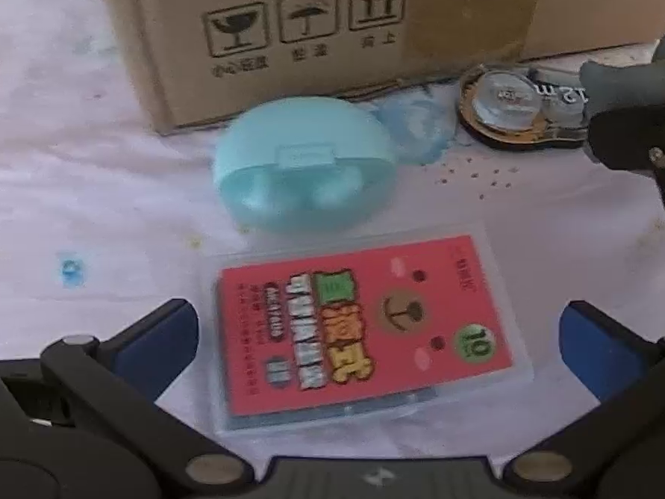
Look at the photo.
Q1. To get to the brown cardboard box located at column 233, row 20, must the red card move right or left in the picture?
A1. left

Q2. Which way, up or down in the image, would the red card have to slide to end up at the brown cardboard box located at column 233, row 20?
A2. up

